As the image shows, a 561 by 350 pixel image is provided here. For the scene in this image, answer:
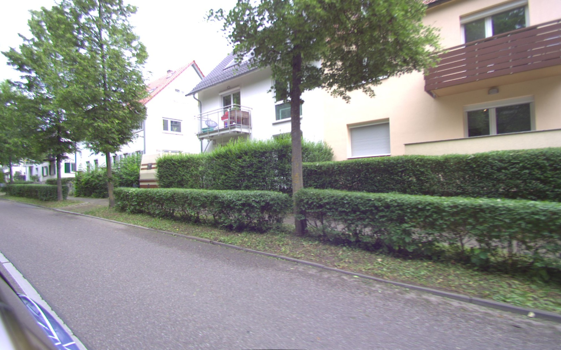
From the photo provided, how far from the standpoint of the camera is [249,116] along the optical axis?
15.6m

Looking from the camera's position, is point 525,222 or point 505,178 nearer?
point 525,222

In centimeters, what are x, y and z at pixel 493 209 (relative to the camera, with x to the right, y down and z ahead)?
(280, 44, 376)

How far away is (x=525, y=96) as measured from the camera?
8527 millimetres

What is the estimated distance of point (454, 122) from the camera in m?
9.56

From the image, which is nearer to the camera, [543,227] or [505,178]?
[543,227]

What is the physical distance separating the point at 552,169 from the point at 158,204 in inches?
409

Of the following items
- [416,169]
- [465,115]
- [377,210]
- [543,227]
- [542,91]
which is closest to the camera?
[543,227]

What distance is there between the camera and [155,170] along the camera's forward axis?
57.5 feet

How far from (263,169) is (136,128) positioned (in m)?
6.85

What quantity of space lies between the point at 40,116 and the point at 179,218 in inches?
518

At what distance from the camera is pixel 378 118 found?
1120 cm

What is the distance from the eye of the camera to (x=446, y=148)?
8022 millimetres

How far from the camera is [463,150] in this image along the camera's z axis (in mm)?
7733

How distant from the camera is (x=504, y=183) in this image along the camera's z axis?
21.5 feet

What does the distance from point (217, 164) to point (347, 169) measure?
6.15 m

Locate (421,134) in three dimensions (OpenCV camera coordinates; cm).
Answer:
(510, -133, 1021)

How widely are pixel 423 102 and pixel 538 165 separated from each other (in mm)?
4762

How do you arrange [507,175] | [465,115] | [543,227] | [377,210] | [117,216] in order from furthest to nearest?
[117,216] > [465,115] > [507,175] > [377,210] > [543,227]

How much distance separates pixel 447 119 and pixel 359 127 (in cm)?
321

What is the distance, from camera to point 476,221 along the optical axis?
4.00 meters

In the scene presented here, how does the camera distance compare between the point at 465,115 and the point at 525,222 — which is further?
the point at 465,115

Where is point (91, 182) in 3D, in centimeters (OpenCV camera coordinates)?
(-1448, 63, 2286)
